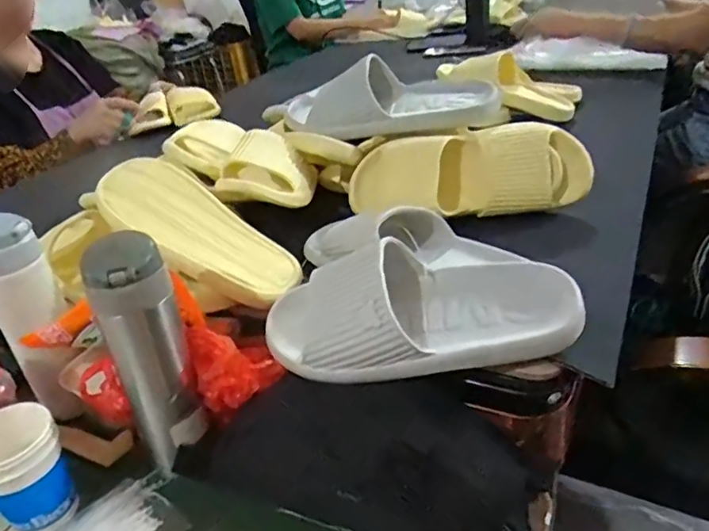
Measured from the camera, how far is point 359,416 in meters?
0.471

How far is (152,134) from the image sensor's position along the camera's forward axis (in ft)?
4.158

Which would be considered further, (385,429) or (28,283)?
(28,283)

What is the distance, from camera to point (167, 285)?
0.487 meters

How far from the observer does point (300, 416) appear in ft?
1.597

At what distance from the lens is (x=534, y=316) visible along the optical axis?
18.30 inches

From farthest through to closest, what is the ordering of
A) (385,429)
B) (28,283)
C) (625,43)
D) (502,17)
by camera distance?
(502,17), (625,43), (28,283), (385,429)

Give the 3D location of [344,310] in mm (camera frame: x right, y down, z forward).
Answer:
(-8, 37, 479)

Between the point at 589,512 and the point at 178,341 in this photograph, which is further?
the point at 589,512

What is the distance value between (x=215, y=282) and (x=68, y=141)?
0.854 m

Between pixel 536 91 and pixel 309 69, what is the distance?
101.1 centimetres

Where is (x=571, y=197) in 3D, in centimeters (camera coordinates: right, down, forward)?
(25.1, -7.8, 66.4)

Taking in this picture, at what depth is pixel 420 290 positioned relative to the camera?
51.1 centimetres

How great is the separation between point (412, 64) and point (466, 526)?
135.7 cm

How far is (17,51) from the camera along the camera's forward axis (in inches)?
54.68

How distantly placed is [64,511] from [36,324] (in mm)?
190

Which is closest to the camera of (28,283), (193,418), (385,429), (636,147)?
(385,429)

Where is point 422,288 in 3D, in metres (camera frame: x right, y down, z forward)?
(0.060, 0.021, 0.513)

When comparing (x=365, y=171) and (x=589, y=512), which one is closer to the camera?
(x=365, y=171)

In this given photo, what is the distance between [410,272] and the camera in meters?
0.511

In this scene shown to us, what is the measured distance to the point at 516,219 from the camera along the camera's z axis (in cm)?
67.7

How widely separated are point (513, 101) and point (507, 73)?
0.172 feet

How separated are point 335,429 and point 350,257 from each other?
0.485 ft
